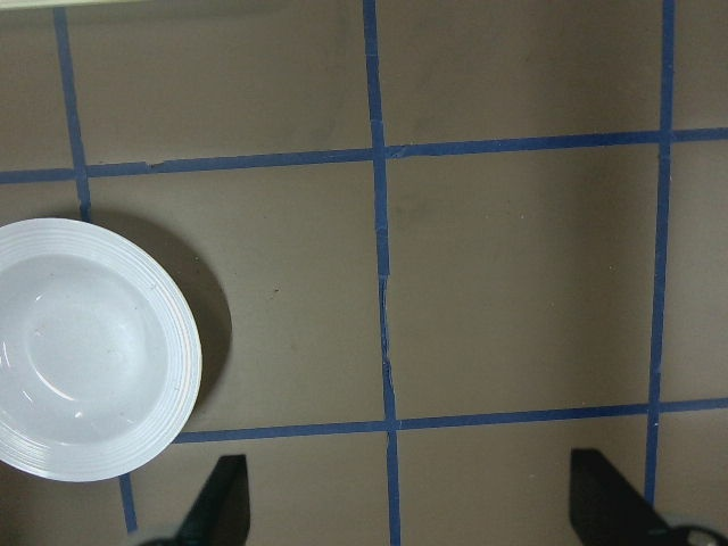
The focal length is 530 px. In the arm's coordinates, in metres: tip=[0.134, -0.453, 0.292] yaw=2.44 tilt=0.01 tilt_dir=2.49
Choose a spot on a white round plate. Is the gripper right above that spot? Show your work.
White round plate: pixel (102, 355)
Where the gripper would land: (376, 301)
Offset right in the image: about -0.235 m
Offset up in the image: about -0.041 m
Image right, in the arm's axes = (cos(yaw), sin(yaw)) = (cos(2.44), sin(2.44)) = (-0.764, 0.645)
Image up, in the arm's axes = (-sin(yaw), cos(yaw)) = (-0.645, -0.764)
Move = offset right * image right + offset up * image up = -0.235 * (-0.764, 0.645) + (-0.041) * (-0.645, -0.764) = (0.206, -0.120) m
Target = tip + move = (0.134, -0.453) + (0.206, -0.120) = (0.340, -0.573) m
Distance to move = sqrt(0.206^2 + (-0.120)^2) = 0.238 m
Lined up (within 0.02 m)? 0.238 >= 0.02, so no
